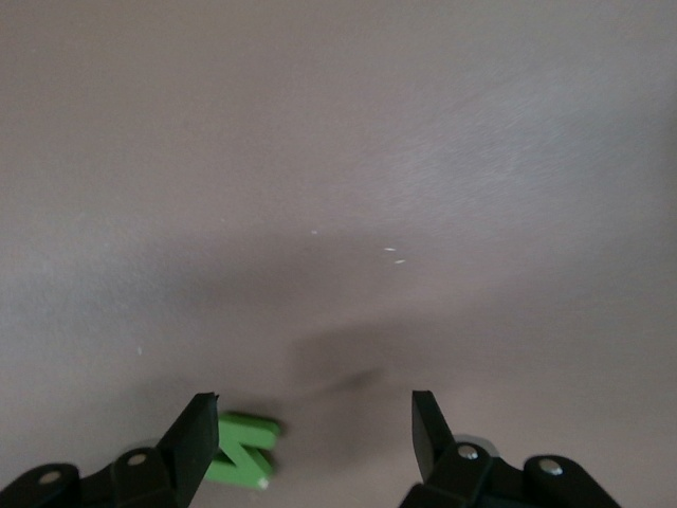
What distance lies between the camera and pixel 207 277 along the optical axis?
19.3 cm

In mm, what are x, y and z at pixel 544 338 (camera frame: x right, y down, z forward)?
(95, 39, 191)

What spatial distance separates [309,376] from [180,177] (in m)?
0.11

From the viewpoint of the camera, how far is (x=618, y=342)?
19.0cm

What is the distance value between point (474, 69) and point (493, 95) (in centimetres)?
1.5

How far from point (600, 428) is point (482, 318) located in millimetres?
78

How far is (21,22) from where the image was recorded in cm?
18.7

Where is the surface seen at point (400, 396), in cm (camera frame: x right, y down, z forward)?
(2.8, 6.7, 19.4)

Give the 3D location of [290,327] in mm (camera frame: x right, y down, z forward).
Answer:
(-24, 34, 194)

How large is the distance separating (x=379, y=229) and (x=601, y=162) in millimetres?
105

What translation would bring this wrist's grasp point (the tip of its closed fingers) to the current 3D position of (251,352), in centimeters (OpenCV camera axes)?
(-3.2, -1.3, 3.1)

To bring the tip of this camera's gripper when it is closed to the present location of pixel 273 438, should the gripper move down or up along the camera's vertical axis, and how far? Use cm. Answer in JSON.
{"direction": "down", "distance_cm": 2.6}

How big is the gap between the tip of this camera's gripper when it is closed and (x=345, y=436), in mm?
45

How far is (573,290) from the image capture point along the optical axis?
189mm

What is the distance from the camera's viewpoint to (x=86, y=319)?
0.643 feet

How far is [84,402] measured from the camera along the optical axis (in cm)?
19.9

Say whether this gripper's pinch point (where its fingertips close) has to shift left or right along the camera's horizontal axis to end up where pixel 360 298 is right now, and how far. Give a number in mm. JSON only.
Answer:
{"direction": "right", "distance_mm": 20}

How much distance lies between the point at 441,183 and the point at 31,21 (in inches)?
7.97

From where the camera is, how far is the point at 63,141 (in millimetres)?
190

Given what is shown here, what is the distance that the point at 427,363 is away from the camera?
0.19 m

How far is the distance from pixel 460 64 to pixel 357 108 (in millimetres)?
51

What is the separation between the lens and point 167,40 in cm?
18.6
